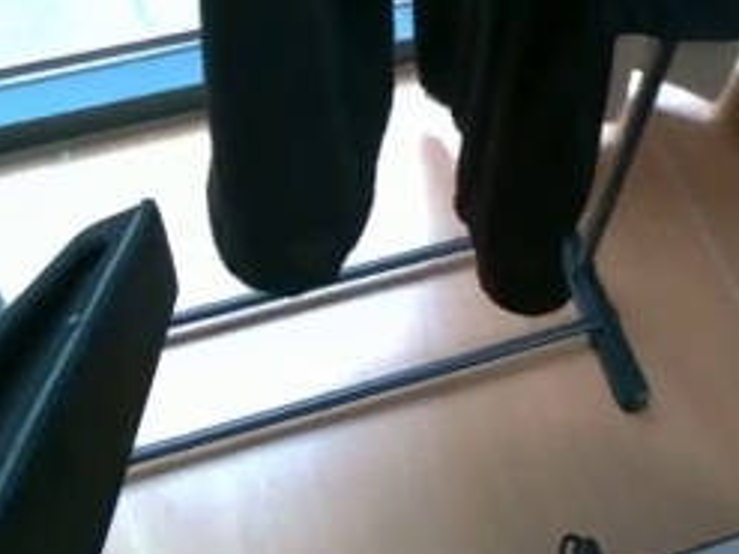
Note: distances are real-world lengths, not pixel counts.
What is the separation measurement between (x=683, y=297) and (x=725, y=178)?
0.225 m

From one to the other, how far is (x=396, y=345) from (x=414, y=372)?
0.050 metres

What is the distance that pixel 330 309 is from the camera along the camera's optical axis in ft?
4.306

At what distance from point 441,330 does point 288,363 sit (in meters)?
0.204

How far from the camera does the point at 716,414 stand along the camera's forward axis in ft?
4.040

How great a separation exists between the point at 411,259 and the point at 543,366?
0.229m

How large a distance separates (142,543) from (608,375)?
2.011ft

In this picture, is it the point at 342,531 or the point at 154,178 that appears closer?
the point at 342,531

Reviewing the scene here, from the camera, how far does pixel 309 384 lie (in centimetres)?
126.5

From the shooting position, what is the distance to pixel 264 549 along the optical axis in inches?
45.99

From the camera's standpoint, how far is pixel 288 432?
1241 mm

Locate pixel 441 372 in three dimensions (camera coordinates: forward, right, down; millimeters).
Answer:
(1250, 95, 123)

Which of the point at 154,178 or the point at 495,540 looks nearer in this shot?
the point at 495,540

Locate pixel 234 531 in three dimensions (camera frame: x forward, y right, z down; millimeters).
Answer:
(1180, -157, 304)

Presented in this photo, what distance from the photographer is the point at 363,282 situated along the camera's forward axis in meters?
1.326

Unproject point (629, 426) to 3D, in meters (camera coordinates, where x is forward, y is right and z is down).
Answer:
(1.228, 0.337, 0.193)

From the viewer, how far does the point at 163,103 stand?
1466mm

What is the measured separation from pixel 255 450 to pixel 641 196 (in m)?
0.659

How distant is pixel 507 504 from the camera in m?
1.183

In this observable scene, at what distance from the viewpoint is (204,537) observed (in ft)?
3.871

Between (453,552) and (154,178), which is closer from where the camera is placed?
(453,552)
